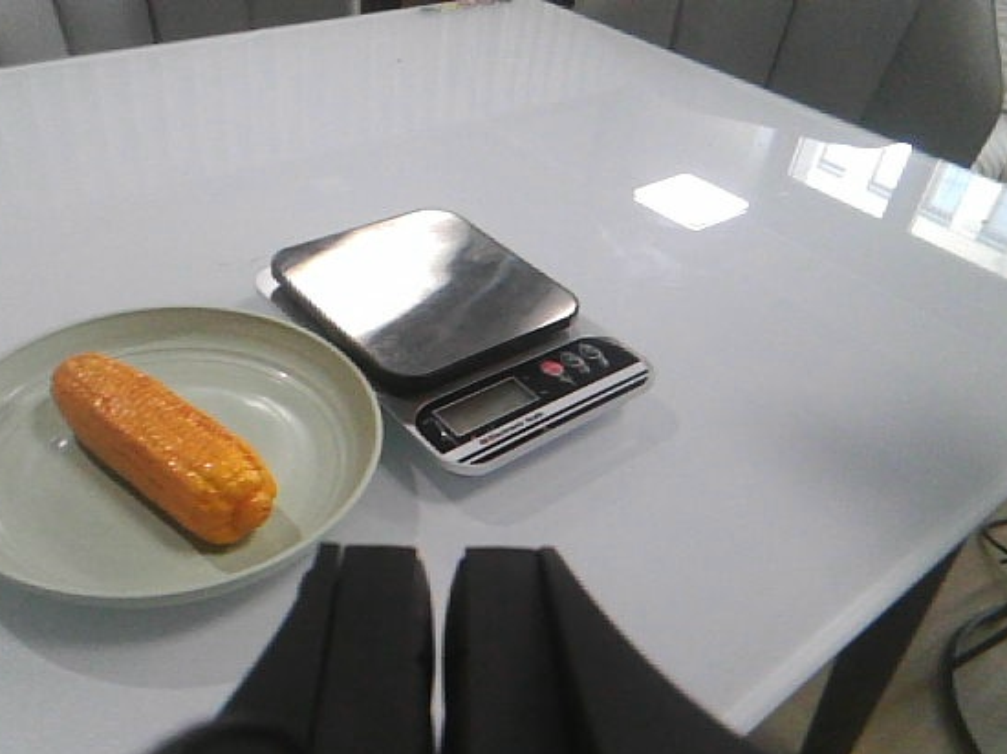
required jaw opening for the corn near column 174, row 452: 4.2 cm
